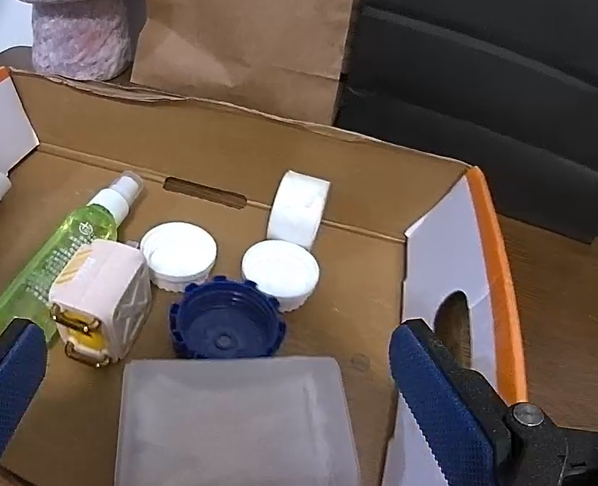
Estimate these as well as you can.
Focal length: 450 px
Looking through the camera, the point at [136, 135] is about 27.6 centimetres away.
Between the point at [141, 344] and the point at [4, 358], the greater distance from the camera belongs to the point at [141, 344].
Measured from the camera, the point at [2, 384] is 7.7 centimetres away.
